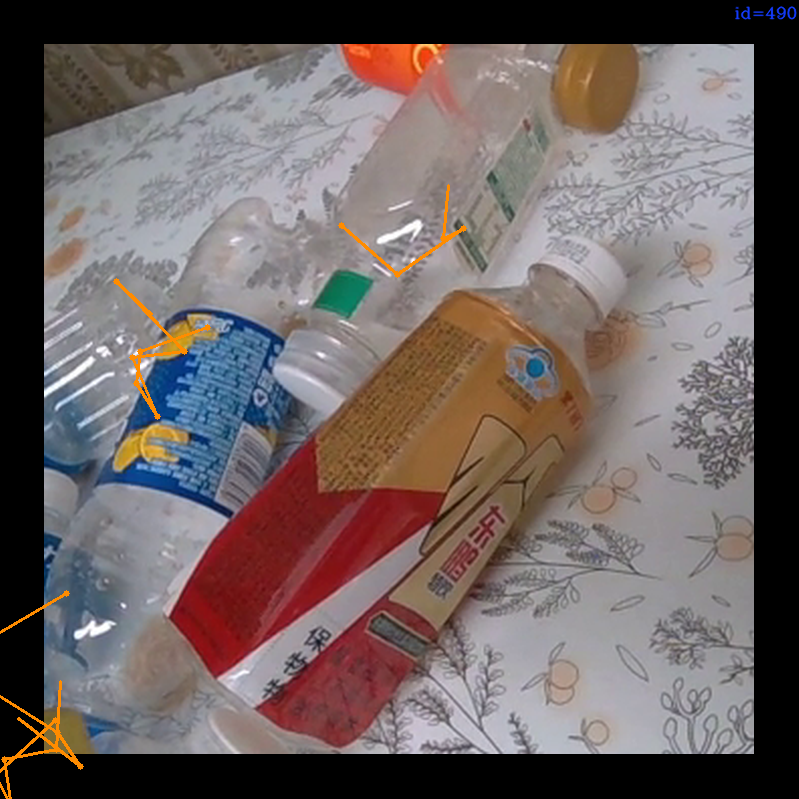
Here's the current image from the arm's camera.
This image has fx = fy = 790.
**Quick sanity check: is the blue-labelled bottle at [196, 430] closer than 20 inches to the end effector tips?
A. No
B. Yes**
B

